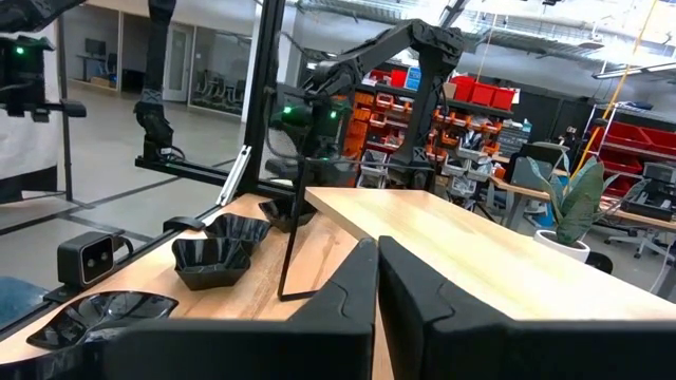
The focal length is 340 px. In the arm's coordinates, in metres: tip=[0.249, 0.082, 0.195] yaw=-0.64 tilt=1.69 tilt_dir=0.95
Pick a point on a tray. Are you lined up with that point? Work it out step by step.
Tray: pixel (213, 262)
Going straight down, the gripper lands: below the picture
Offset right in the picture ≈ -0.146 m
Offset up in the picture ≈ 0.313 m
Picture right, in the arm's axes = (cos(yaw), sin(yaw)) = (cos(-0.64), sin(-0.64)) = (0.802, -0.597)
Picture up, in the arm's axes = (-sin(yaw), cos(yaw)) = (0.597, 0.802)
Move = offset right · picture right + offset up · picture up = -0.146 · (0.802, -0.597) + 0.313 · (0.597, 0.802) = (0.070, 0.338) m
New position = tip + move = (0.249, 0.082) + (0.070, 0.338) = (0.319, 0.420) m
Length of the move = √(0.070² + 0.338²) = 0.345 m
Lined up (within 0.02 m)? 0.345 ≥ 0.02, so no
